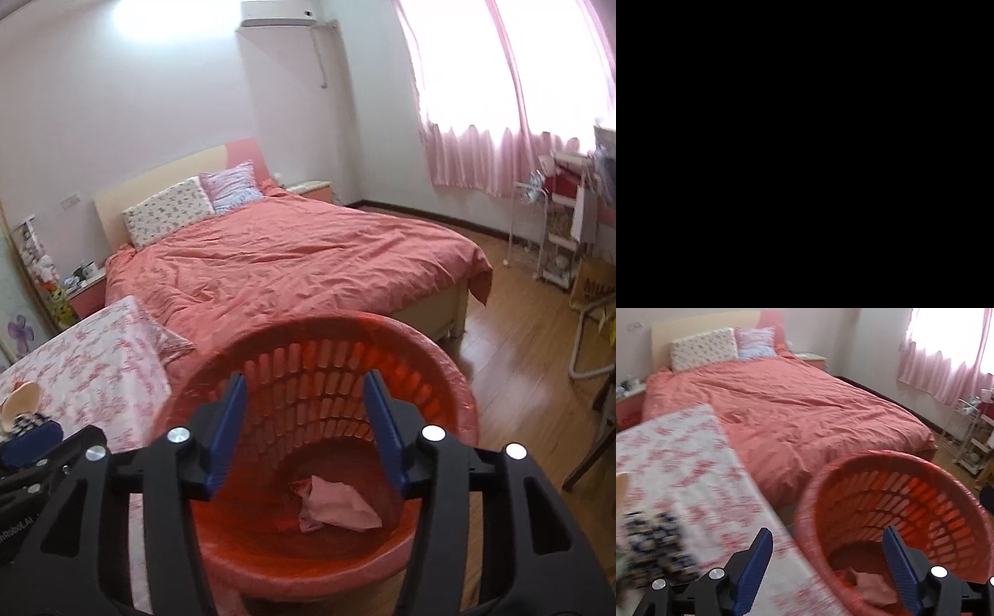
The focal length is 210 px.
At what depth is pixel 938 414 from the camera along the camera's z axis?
2067 millimetres

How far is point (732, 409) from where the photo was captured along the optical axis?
1.008m

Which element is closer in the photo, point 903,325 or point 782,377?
point 782,377

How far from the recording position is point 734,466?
0.273m

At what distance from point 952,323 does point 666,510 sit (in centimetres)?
260.4

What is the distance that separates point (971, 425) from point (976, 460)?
35.3 cm

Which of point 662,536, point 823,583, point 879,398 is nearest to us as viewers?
point 662,536

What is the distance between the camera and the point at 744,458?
0.685 m

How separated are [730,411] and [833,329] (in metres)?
2.439

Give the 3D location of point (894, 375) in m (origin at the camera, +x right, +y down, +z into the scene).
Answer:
(1.113, -1.139, 2.418)

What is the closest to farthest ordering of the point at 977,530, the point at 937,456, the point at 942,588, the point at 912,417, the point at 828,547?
the point at 942,588
the point at 977,530
the point at 828,547
the point at 912,417
the point at 937,456

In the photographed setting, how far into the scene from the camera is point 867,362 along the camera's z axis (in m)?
2.704

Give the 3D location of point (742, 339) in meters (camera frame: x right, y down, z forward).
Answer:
(-0.684, -1.285, 1.925)

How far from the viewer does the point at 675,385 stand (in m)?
1.390

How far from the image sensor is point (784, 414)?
0.991m

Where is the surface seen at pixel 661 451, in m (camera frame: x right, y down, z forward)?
(-0.235, -0.020, 0.290)

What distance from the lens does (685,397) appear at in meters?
1.164

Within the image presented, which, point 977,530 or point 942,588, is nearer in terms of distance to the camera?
point 942,588

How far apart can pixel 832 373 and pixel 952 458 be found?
2.167m

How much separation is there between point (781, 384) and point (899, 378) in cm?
167.1

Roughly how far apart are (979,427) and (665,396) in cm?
255.8

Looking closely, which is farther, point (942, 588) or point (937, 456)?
point (937, 456)

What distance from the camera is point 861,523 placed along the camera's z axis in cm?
41.5
